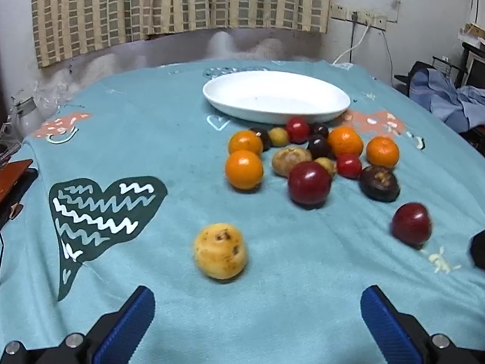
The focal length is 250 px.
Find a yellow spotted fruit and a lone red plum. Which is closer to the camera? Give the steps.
Yellow spotted fruit: at (220, 251), depth ≈ 16.4 cm
Lone red plum: at (412, 225), depth ≈ 18.9 cm
Depths: 16.4 < 18.9
Answer: yellow spotted fruit
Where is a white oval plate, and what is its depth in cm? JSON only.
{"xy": [278, 97], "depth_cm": 44.9}
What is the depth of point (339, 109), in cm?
34.4
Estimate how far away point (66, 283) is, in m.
0.160
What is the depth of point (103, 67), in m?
0.960
